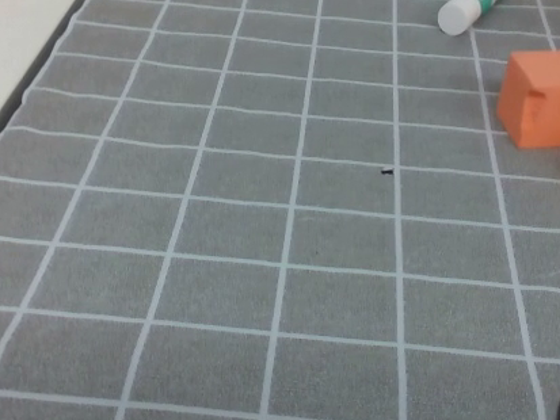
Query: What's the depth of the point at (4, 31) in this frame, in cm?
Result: about 51.2 centimeters
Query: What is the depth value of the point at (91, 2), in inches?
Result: about 21.8 inches
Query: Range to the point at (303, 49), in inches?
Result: about 20.0 inches
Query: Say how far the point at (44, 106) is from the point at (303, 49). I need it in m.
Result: about 0.160 meters
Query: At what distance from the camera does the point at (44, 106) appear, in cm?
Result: about 44.6 centimeters
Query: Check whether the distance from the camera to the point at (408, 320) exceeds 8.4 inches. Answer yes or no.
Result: yes
